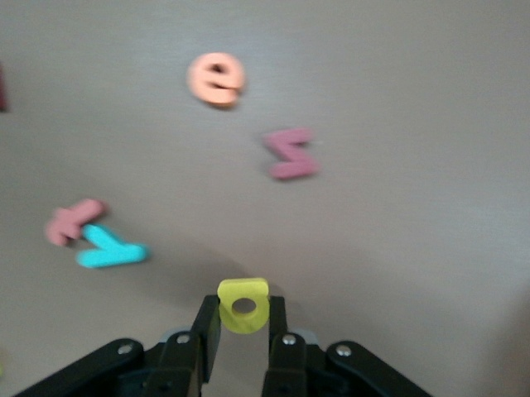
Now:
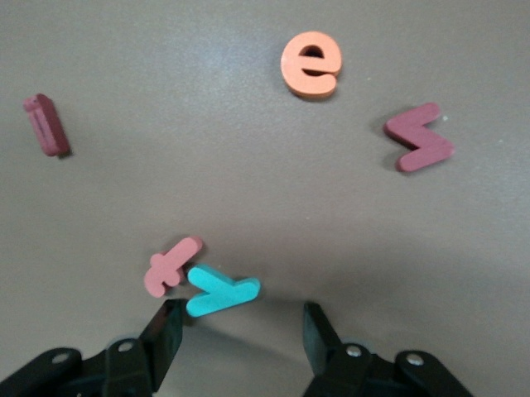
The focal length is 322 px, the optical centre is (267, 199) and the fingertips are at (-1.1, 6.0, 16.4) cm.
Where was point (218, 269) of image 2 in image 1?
[112, 230]
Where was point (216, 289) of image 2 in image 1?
[107, 246]
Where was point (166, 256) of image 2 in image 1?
[68, 211]
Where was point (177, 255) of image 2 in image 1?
[79, 212]
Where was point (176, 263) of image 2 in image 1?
[77, 218]
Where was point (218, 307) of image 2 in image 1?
[105, 262]
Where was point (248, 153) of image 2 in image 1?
[156, 140]
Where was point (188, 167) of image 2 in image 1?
[103, 142]
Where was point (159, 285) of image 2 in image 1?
[58, 234]
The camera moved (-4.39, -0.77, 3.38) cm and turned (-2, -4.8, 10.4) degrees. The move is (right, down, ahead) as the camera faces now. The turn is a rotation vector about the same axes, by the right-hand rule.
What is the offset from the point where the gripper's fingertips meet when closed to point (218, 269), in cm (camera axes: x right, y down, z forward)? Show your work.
In image 1: (112, 230)
Lens distortion: small
Without the rotation = (112, 230) rotated by (2, 4.8, -10.4) degrees = (151, 242)
Parallax in x = 151 - 218 = -67 px
Pixels from centre = 151 - 267 = -116 px
Depth = (focal length × move right - pixels from centre × move ahead) / parallax = (322 × (-4.39) - (-116) × 3.38) / (-67) = (-1413.58 - (-392.08)) / (-67) = -1021.5 / (-67) = 15.2 cm
Right of the camera = (x - centre x) × depth / focal length = (218 - 267) × 15.2 / 322 = -2.3 cm
Down from the camera = (y - centre y) × depth / focal length = (269 - 199) × 15.2 / 322 = 3.3 cm
From the fingertips = (right, down, depth) - fingertips = (-2.3, 3.3, 15.2) - (-1.1, 6.0, 16.4) = (-1.2, -2.7, -1.2) cm
Would the fingertips close on that exact spot? no
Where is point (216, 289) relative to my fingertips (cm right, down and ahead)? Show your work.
In image 1: (107, 246)
Lens distortion: small
Without the rotation = (107, 246) rotated by (2, 4.8, -10.4) degrees = (150, 258)
Parallax in x = 150 - 216 = -66 px
Pixels from centre = 150 - 267 = -117 px
Depth = (focal length × move right - pixels from centre × move ahead) / parallax = (322 × (-4.39) - (-117) × 3.38) / (-66) = (-1413.58 - (-395.46)) / (-66) = -1018.12 / (-66) = 15.4 cm
Right of the camera = (x - centre x) × depth / focal length = (216 - 267) × 15.4 / 322 = -2.4 cm
Down from the camera = (y - centre y) × depth / focal length = (289 - 199) × 15.4 / 322 = 4.3 cm
From the fingertips = (right, down, depth) - fingertips = (-2.4, 4.3, 15.4) - (-1.1, 6.0, 16.4) = (-1.3, -1.7, -1.0) cm
Would the fingertips close on that exact spot? maybe
